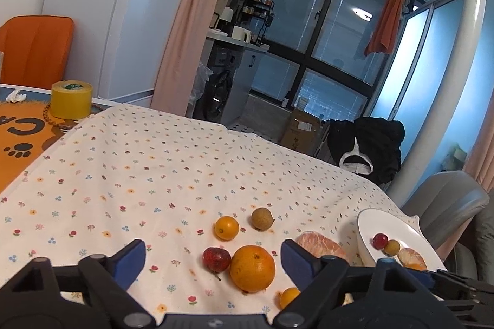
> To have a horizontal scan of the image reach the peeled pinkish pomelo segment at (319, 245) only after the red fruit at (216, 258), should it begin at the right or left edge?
Left
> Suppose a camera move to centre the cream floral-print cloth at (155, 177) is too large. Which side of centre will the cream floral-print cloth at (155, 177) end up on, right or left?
Right
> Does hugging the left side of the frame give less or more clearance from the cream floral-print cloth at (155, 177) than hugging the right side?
Less
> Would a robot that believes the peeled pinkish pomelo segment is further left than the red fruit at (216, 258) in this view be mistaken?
Yes
